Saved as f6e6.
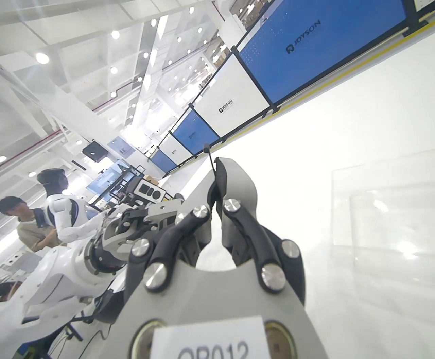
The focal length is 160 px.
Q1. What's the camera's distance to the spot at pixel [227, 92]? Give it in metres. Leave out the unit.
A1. 2.59

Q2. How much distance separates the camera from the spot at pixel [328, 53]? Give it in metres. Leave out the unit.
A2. 1.76

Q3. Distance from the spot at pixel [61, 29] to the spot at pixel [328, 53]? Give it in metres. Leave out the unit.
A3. 6.66

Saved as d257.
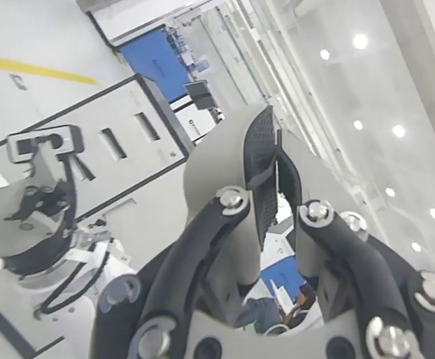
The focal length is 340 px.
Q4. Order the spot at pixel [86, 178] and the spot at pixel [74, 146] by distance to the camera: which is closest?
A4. spot at pixel [74, 146]

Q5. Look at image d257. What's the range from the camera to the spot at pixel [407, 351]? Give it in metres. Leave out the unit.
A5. 0.06

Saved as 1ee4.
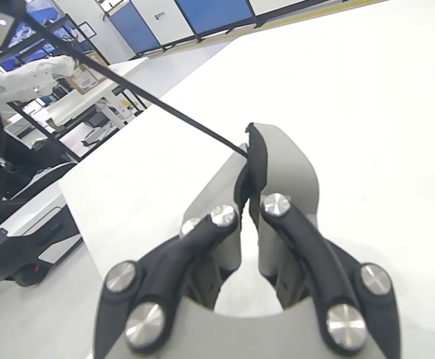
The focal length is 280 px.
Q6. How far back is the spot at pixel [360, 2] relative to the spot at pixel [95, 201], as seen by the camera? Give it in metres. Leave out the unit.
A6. 1.40

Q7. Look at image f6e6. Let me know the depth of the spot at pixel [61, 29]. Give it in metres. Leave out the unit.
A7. 4.14

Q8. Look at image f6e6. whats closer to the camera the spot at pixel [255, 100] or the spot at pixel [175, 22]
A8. spot at pixel [255, 100]

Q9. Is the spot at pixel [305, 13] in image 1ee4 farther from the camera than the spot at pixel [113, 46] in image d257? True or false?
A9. False.

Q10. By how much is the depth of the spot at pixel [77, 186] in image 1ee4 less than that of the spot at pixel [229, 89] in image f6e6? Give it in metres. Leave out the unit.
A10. 2.02

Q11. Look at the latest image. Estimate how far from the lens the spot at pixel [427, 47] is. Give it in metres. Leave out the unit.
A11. 0.25

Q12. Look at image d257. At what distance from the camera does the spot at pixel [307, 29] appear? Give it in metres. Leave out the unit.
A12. 4.46

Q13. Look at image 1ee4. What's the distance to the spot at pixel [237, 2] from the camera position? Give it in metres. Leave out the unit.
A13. 2.74

